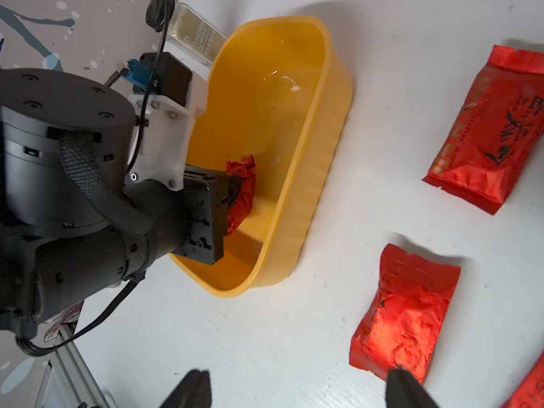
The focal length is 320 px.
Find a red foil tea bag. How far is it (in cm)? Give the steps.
Location: (522, 85)
Edge pixels: (466, 99), (537, 140)
Apparent span = √((537 − 466)² + (140 − 99)²) = 82 px
Actual span ≈ 5.3 cm
Distance from the camera = focal length × actual span / apparent span = 320 × 5.3 / 82 = 20.7 cm
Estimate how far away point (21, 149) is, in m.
0.13
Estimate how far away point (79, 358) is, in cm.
55.6
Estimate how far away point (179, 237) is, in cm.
24.7
